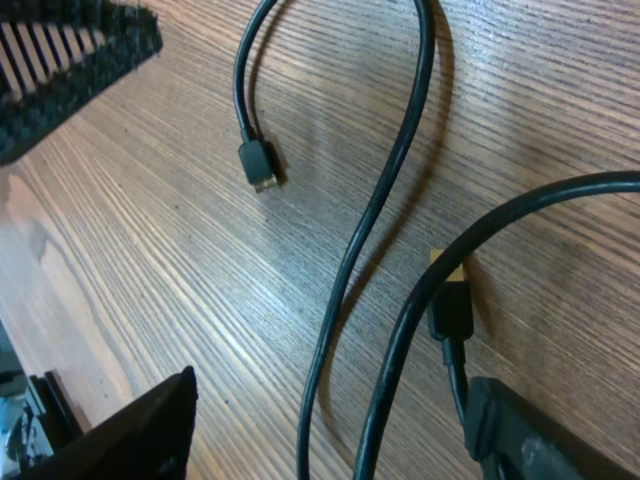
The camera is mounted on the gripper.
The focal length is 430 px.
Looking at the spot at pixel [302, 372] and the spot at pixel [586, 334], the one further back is the spot at pixel [302, 372].
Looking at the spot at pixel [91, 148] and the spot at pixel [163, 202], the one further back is the spot at pixel [91, 148].
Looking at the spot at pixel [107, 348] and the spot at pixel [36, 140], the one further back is the spot at pixel [107, 348].
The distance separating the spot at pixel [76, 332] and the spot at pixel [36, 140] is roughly 28.3 centimeters.
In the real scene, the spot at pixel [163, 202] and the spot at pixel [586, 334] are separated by 24.8 centimeters, point to point.
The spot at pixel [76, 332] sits 39.2 centimeters from the camera.
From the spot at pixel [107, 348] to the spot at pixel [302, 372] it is 21.5 centimeters.
